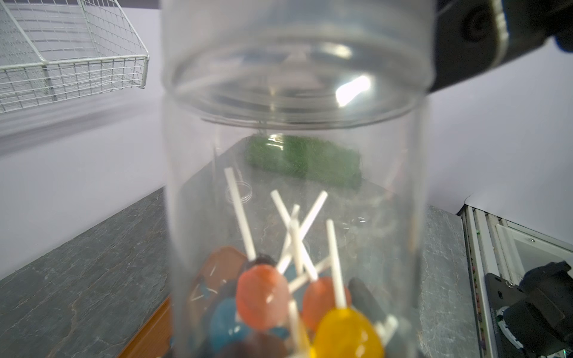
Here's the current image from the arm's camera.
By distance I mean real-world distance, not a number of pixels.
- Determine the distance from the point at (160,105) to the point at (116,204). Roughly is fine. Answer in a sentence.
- I get 9 inches.
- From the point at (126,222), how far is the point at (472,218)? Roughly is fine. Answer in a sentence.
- That's roughly 34 inches.
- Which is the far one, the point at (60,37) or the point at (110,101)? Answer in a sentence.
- It would be the point at (110,101).
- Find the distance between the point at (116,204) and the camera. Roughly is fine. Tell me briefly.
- Depth: 18 inches.
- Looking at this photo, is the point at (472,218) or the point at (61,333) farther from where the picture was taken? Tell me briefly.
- The point at (472,218), I'd say.
